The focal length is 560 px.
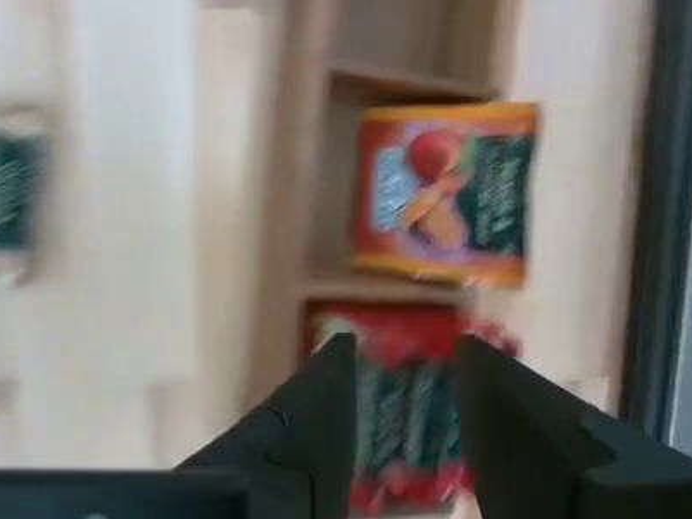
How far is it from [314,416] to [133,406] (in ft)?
0.61

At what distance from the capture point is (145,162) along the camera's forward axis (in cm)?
21.8

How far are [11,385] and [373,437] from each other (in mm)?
140

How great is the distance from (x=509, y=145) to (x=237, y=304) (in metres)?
0.13

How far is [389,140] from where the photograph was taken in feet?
0.73

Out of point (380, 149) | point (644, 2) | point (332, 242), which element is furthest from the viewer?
point (644, 2)

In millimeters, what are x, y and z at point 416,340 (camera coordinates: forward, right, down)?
(192, 24, 28)

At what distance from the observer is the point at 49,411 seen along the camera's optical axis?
22.1cm

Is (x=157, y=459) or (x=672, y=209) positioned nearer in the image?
(x=157, y=459)

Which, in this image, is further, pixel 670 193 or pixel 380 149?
pixel 670 193

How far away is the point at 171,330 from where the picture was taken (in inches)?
9.08

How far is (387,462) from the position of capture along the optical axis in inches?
7.53

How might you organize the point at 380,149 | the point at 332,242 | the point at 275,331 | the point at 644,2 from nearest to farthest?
the point at 275,331 < the point at 380,149 < the point at 332,242 < the point at 644,2

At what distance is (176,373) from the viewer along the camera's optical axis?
0.23 meters

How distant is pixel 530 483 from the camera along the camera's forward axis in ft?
0.23

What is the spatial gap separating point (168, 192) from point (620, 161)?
0.23 m

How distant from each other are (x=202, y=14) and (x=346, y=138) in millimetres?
74

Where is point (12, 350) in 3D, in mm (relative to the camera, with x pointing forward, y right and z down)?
(213, -127, 35)

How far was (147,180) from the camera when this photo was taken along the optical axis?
8.62 inches

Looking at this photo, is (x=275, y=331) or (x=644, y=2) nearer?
(x=275, y=331)

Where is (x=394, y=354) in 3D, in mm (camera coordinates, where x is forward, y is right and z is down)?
(189, 16, 32)

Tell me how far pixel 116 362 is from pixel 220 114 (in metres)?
0.11

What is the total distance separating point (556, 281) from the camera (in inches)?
11.32
